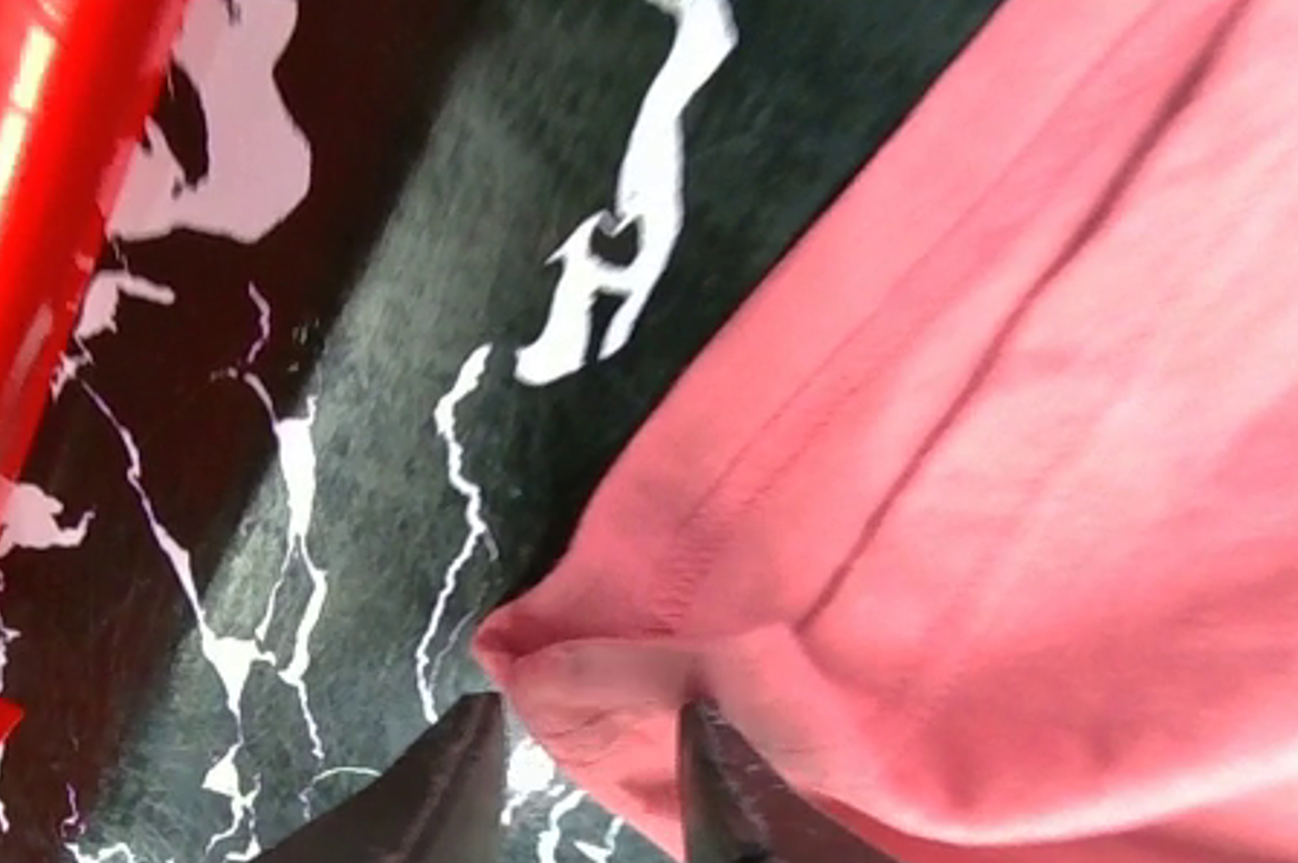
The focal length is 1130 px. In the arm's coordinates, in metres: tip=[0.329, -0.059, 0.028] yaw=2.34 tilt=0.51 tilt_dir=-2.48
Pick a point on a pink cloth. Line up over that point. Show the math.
Pink cloth: at (1079, 522)
Spot straight below the gripper: (585, 695)
Offset right in the image ~ 0.069 m
Offset up in the image ~ 0.025 m
Image right, in the arm's axes = (cos(yaw), sin(yaw)) = (cos(2.34), sin(2.34)) = (-0.696, 0.718)
Image up, in the arm's axes = (-sin(yaw), cos(yaw)) = (-0.718, -0.696)
Move = offset right * image right + offset up * image up = 0.069 * (-0.696, 0.718) + 0.025 * (-0.718, -0.696) = (-0.066, 0.032) m
Target = tip + move = (0.329, -0.059) + (-0.066, 0.032) = (0.263, -0.027) m
Length of the move = sqrt((-0.066)**2 + 0.032**2) = 0.073 m
Lined up before the move (within 0.02 m)? 0.073 >= 0.02, so no
